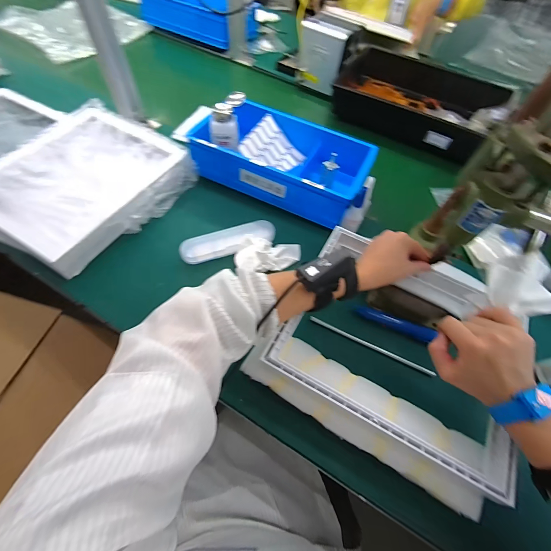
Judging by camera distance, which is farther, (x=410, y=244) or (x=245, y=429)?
(x=245, y=429)

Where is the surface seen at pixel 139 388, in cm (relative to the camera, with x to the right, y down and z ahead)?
(-11.5, 9.5, 24.1)

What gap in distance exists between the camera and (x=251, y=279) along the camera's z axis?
0.343 meters

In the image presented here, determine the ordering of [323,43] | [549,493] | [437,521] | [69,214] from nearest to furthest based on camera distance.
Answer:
[549,493] < [437,521] < [69,214] < [323,43]

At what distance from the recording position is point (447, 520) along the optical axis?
0.348 m

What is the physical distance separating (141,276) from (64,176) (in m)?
0.236

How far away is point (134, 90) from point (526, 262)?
80.5cm

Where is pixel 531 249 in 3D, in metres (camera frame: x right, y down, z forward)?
(0.316, -0.032, 0.351)

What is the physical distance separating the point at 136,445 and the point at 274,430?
0.811 ft

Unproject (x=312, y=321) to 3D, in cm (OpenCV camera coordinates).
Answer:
(6.2, 7.7, 47.8)

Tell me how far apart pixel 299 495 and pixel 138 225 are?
55.7 centimetres

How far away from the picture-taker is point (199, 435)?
9.95 inches

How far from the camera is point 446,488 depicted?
0.349 m

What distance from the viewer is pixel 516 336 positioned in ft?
1.046

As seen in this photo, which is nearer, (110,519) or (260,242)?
(110,519)

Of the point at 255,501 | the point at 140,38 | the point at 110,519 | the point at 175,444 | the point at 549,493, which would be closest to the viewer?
the point at 110,519

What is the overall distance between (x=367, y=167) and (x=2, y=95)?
0.872m

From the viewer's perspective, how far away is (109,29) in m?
0.543

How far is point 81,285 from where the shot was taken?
511 millimetres

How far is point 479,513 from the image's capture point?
335 mm

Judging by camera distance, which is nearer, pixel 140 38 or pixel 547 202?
pixel 547 202

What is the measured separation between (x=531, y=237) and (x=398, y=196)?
0.625 metres

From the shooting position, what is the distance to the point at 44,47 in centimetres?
82.9
